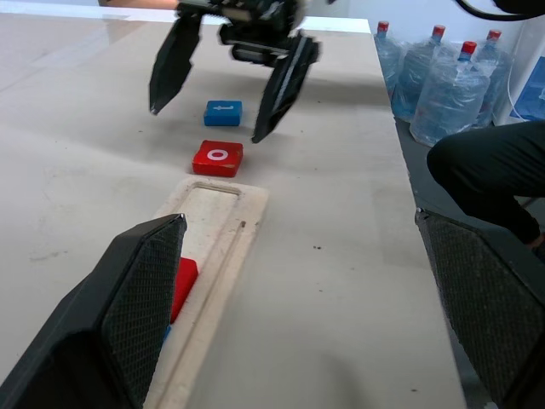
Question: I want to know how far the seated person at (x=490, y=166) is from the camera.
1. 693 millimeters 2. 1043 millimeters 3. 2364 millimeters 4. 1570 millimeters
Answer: 1. 693 millimeters

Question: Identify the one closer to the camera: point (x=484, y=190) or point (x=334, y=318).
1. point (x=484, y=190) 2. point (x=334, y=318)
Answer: 2. point (x=334, y=318)

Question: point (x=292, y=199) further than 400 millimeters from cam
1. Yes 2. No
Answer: 2. No

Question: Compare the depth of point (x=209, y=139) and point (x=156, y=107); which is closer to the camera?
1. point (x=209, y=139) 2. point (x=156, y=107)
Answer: 2. point (x=156, y=107)

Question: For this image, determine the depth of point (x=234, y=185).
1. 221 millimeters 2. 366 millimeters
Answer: 1. 221 millimeters

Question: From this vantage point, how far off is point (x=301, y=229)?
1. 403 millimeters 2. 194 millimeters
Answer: 2. 194 millimeters

